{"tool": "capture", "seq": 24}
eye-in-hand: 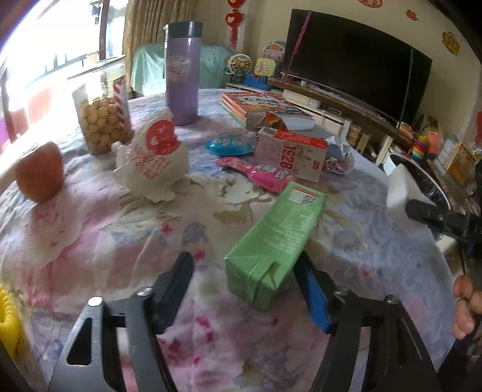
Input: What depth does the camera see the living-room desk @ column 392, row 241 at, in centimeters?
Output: Approx. 15.9 cm
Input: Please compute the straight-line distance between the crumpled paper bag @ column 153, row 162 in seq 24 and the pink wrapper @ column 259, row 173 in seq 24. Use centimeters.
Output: Approx. 10.4 cm
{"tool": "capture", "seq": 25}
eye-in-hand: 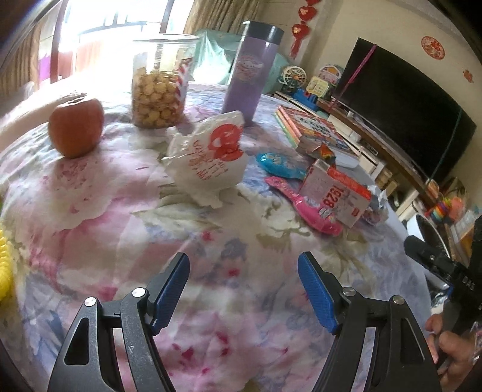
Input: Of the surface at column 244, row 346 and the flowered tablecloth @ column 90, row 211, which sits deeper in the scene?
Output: The flowered tablecloth @ column 90, row 211
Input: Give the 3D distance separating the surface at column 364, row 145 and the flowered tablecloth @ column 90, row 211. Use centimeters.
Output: Approx. 152.8 cm
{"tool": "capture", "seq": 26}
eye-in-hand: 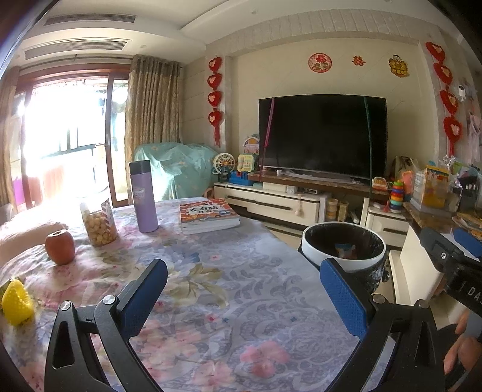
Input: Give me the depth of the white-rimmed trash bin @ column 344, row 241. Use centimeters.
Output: Approx. 42.1 cm
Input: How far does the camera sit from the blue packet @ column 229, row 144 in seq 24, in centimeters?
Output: Approx. 23.3 cm
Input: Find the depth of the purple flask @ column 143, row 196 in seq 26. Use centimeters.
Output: Approx. 41.5 cm
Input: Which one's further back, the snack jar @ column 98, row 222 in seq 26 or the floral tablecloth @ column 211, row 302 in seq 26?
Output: The snack jar
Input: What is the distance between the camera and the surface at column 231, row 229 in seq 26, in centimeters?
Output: Approx. 46.0 cm
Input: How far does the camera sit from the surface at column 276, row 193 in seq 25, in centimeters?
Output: Approx. 20.5 cm
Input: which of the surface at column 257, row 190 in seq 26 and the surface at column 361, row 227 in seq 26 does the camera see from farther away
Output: The surface at column 257, row 190 in seq 26
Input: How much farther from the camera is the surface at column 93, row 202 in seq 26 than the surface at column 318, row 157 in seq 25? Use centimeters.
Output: 8.1 cm
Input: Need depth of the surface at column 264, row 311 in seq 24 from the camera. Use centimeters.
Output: Approx. 11.2 cm
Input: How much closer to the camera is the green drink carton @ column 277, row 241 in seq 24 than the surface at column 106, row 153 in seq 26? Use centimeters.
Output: 166.8 cm
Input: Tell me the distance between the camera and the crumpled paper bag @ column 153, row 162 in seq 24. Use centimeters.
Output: Approx. 14.4 cm
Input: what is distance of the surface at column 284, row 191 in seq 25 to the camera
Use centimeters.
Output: Approx. 20.4 cm
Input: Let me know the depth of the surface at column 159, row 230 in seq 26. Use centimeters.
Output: Approx. 45.2 cm
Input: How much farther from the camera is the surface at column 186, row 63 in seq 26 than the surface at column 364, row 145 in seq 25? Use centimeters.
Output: 93.1 cm
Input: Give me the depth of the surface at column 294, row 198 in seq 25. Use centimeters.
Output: Approx. 19.9 cm
